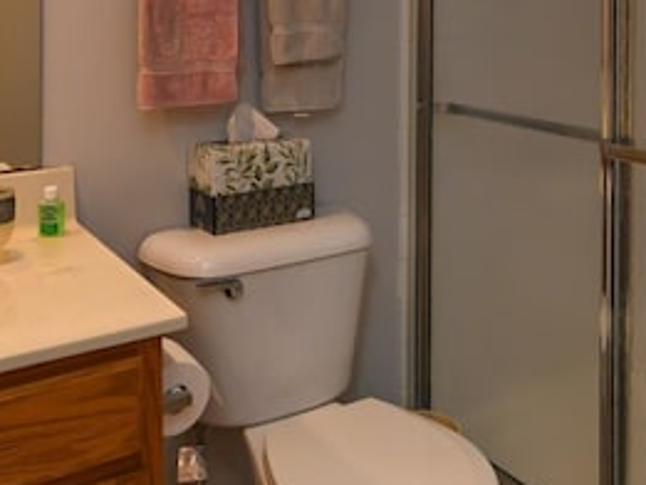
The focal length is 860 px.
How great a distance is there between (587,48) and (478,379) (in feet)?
2.79

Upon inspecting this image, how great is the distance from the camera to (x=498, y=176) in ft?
6.83

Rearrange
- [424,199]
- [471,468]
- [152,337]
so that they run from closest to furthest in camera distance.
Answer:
[152,337], [471,468], [424,199]

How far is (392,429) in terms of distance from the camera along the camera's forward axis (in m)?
1.70

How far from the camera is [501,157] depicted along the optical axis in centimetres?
207

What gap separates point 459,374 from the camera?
2250 mm

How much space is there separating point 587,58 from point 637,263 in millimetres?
433

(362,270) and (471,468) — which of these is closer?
(471,468)

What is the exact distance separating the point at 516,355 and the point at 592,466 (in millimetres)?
288

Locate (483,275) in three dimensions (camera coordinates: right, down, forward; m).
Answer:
(0.38, 0.07, 2.15)

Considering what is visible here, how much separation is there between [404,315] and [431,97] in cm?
56

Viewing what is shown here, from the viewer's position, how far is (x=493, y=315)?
2.16 meters

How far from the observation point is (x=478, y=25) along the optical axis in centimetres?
205

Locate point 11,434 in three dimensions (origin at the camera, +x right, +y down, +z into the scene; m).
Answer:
(-0.39, 0.24, 1.07)

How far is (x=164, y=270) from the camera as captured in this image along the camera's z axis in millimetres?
1676

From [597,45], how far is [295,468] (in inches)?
40.9

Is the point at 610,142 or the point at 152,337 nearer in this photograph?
the point at 152,337

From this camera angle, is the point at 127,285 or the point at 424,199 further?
the point at 424,199

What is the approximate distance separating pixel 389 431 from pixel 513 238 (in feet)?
2.02

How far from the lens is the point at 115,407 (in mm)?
1153

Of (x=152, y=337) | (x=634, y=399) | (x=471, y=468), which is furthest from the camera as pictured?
(x=634, y=399)

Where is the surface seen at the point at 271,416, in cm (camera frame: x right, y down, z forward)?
(-11, 35, 178)

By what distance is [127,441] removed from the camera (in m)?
1.18
